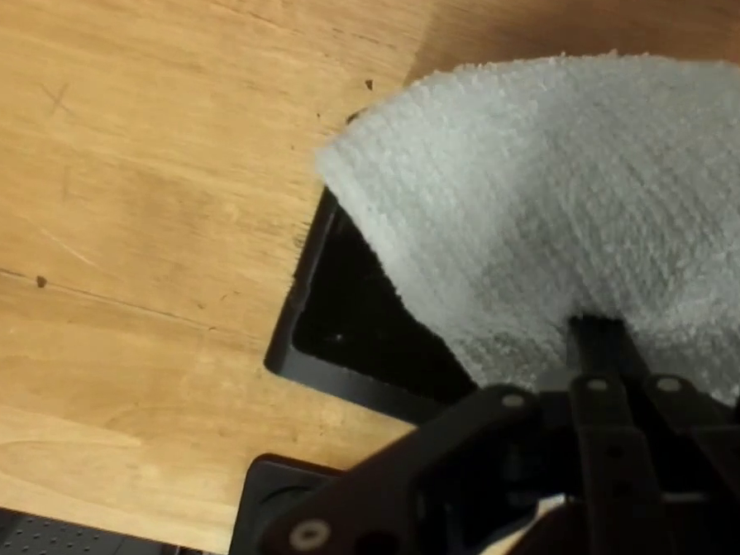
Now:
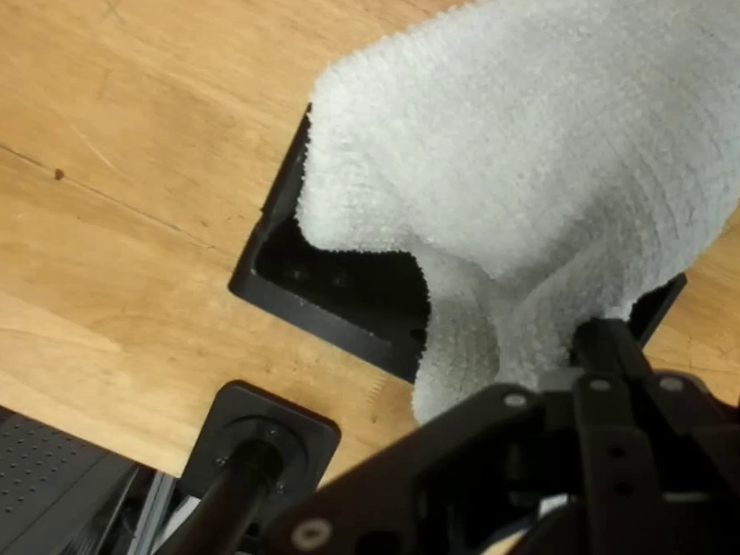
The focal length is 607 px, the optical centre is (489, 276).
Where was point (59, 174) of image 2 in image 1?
[41, 281]
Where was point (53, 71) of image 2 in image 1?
[11, 178]
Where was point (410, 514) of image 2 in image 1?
on the gripper
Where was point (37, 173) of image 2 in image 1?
[19, 284]
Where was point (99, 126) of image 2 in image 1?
[71, 225]
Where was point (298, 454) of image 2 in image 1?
hidden
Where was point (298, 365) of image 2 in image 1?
[324, 429]
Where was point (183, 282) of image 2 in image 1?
[191, 367]
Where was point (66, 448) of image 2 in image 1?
hidden
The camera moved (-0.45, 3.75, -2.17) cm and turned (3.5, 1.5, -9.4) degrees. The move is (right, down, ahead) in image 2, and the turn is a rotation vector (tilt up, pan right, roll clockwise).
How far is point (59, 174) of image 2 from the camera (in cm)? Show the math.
Match in image 1: (41, 281)
Lens distortion: small
With the camera's turn undone = (41, 281) rotated by (-3.5, -1.5, 9.4) degrees = (19, 242)
Shift in y = 242 − 174 = 68 px
Pixels from centre = 242 − 276 = -34 px
Depth = (focal length × move down − pixels from centre × move ahead) ÷ shift = (607 × 3.75 − (-34) × (-2.17)) ÷ 68 = (2276.25 − 73.78) ÷ 68 = 2202.47 ÷ 68 = 32.4 cm
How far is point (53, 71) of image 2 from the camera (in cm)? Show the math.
Match in image 1: (11, 178)
Lens distortion: small
With the camera's turn undone = (11, 178) rotated by (-3.5, -1.5, 9.4) degrees = (11, 135)
Shift in y = 135 − 71 = 64 px
Pixels from centre = 135 − 276 = -141 px
Depth = (focal length × move down − pixels from centre × move ahead) ÷ shift = (607 × 3.75 − (-141) × (-2.17)) ÷ 64 = (2276.25 − 305.97) ÷ 64 = 1970.28 ÷ 64 = 30.8 cm
